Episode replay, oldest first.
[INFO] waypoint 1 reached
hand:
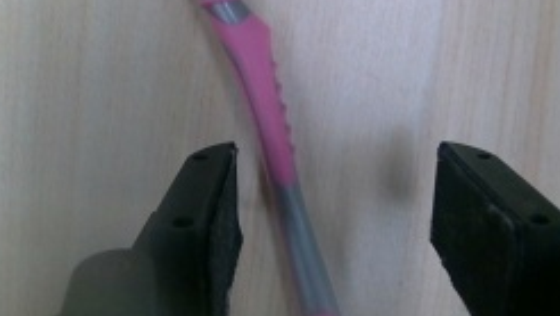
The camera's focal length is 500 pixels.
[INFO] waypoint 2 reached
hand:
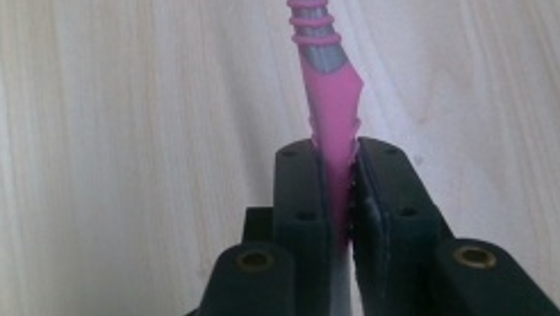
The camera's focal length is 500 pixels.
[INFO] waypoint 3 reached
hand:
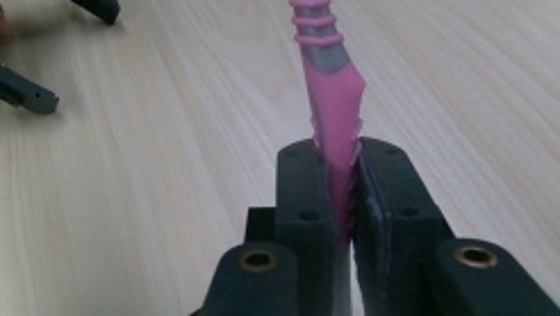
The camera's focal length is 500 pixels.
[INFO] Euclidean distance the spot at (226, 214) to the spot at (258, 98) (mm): 77
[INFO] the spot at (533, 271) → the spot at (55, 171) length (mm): 260
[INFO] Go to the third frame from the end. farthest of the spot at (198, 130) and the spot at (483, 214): spot at (198, 130)
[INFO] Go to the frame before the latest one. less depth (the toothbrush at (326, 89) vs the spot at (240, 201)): toothbrush at (326, 89)
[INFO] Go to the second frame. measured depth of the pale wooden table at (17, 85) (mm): 194
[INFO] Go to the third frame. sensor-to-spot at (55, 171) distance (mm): 295
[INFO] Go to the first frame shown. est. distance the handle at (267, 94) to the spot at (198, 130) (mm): 19
